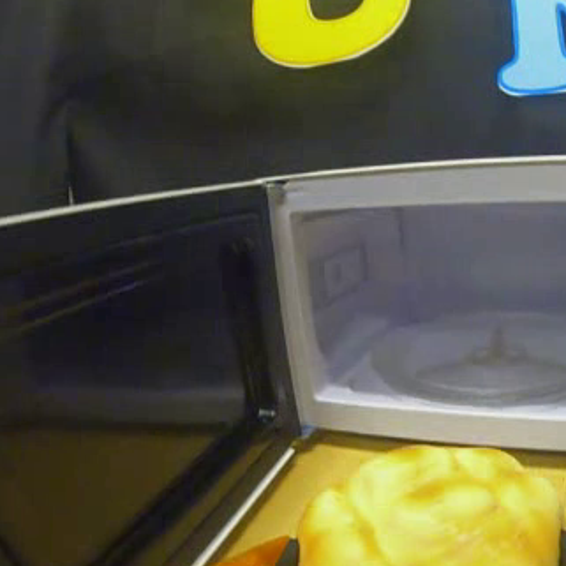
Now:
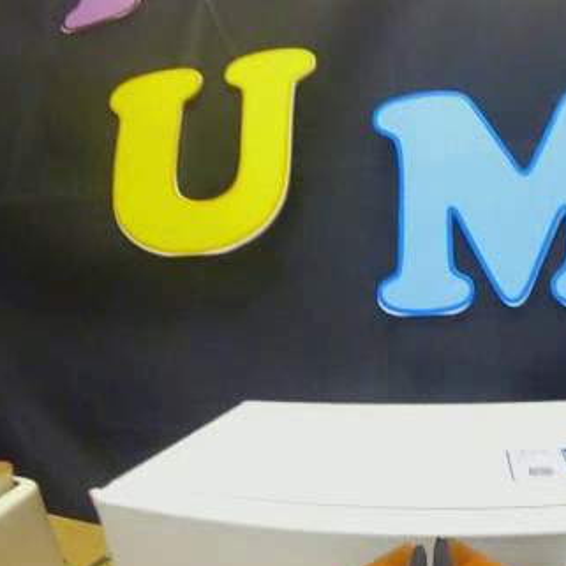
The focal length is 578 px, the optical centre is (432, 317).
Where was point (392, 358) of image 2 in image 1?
[515, 134]
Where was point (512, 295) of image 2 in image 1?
out of view
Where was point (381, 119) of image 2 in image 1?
out of view
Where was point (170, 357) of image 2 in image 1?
[311, 161]
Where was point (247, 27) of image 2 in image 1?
out of view
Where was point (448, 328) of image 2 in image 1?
[565, 104]
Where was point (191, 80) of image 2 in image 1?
out of view
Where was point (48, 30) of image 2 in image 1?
out of view
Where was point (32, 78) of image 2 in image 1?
out of view
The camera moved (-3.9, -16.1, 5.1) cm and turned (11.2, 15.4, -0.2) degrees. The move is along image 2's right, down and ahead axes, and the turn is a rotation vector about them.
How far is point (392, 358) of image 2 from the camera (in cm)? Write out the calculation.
Match in image 1: (515, 134)
Lens distortion: too large to triangulate
Depth: about 64.9 cm
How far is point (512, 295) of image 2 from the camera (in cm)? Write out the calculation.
Match in image 1: out of view, so can't triangulate
Depth: about 62.3 cm
